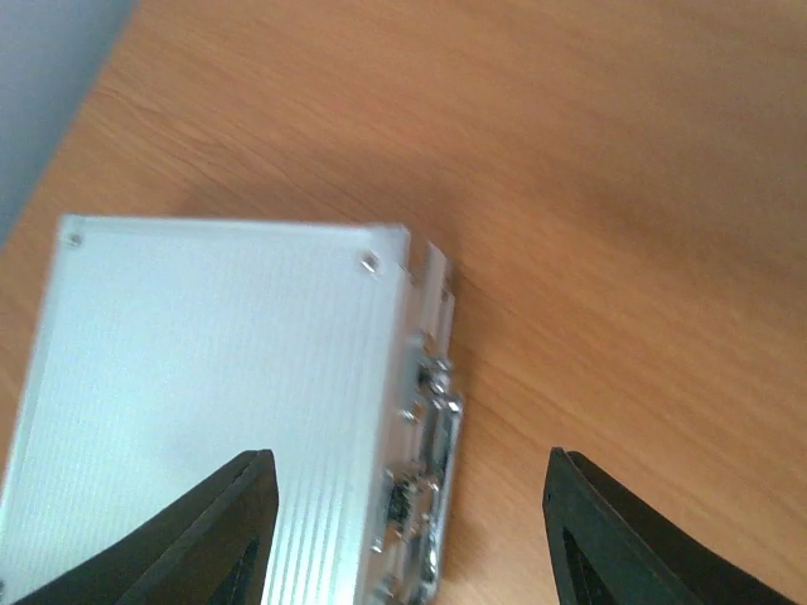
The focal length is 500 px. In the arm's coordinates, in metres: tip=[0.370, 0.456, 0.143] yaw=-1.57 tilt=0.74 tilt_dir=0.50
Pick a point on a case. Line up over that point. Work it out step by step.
Case: pixel (199, 340)
Where the gripper would land: (531, 431)
Error right in the image ≈ -0.125 m
Error up in the image ≈ 0.037 m
Image right, in the arm's axes = (cos(yaw), sin(yaw)) = (cos(-1.57), sin(-1.57)) = (0.001, -1.000)
Image up, in the arm's axes = (-sin(yaw), cos(yaw)) = (1.000, 0.001)
Move = error right × image right + error up × image up = -0.125 × (0.001, -1.000) + 0.037 × (1.000, 0.001) = (0.037, 0.125) m
Goal = tip + move = (0.370, 0.456) + (0.037, 0.125) = (0.407, 0.581) m
Length of the move = √(0.037² + 0.125²) = 0.130 m
Lined up to begin with (within 0.02 m)? 0.130 ≥ 0.02, so no
